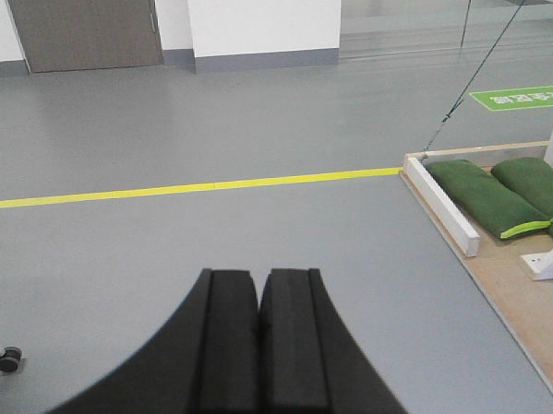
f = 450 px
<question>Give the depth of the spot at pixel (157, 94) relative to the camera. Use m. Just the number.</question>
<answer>2.67</answer>
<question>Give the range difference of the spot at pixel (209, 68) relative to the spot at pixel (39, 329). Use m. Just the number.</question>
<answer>1.70</answer>
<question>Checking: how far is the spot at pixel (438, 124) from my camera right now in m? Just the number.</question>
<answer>2.20</answer>
